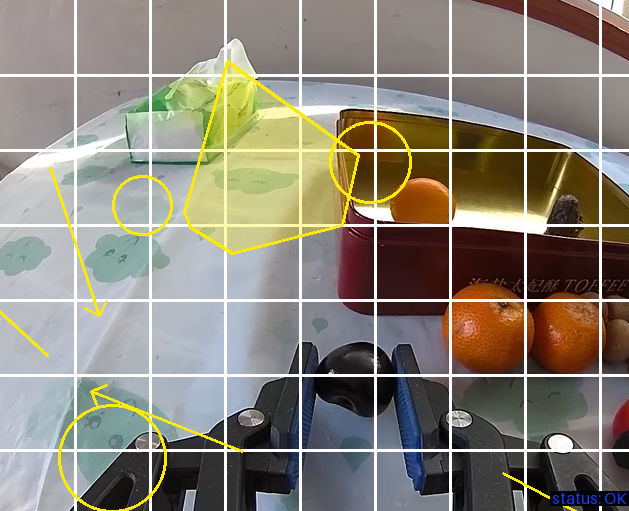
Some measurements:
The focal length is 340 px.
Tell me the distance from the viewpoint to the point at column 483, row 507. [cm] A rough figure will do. 5 centimeters.
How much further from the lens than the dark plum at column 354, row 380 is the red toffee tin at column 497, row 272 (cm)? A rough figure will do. 4 centimeters.
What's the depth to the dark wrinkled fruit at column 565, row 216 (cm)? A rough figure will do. 19 centimeters.
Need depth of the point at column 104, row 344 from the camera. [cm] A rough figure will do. 14 centimeters.
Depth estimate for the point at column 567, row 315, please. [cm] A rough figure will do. 12 centimeters.
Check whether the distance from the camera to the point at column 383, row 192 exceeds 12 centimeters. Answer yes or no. Yes.
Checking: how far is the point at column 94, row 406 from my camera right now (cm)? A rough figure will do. 11 centimeters.
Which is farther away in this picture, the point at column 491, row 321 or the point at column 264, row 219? The point at column 264, row 219.
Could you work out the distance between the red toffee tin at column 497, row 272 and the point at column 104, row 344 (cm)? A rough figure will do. 19 centimeters.
